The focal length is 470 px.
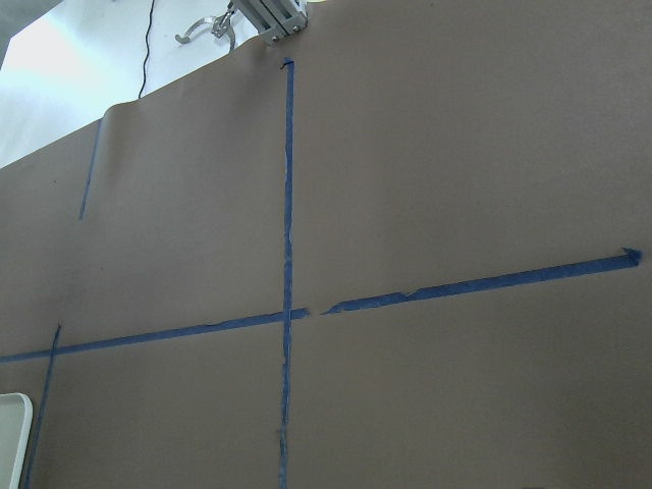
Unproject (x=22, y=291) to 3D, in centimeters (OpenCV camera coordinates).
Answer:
(-49.1, 7.9, 75.9)

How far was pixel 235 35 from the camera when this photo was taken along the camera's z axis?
84.6 centimetres

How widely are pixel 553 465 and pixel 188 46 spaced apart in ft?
3.012

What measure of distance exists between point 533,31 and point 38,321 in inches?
29.61

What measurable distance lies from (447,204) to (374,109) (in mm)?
148

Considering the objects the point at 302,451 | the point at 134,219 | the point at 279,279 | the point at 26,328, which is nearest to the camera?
the point at 302,451

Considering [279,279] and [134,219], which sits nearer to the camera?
[279,279]

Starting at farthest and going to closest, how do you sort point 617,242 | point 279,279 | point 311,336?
1. point 279,279
2. point 311,336
3. point 617,242

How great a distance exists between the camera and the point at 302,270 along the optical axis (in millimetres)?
487

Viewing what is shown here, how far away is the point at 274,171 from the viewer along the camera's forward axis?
0.556m

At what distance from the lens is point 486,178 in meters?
0.418

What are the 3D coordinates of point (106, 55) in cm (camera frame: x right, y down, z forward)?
(-51.8, -44.0, 110.4)

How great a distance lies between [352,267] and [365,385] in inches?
4.37

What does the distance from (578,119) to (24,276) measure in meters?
0.816

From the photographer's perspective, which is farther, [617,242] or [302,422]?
[302,422]

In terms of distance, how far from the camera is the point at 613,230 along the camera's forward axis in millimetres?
352

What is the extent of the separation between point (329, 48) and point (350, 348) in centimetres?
36.7

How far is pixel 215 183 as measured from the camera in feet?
1.978

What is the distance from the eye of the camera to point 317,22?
60.4cm

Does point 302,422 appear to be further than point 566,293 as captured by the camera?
Yes

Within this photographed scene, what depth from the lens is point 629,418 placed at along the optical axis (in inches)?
12.21

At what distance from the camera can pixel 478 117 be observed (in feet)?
1.451

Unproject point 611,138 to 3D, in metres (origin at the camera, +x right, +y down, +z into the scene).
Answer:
(0.227, -0.084, 0.374)
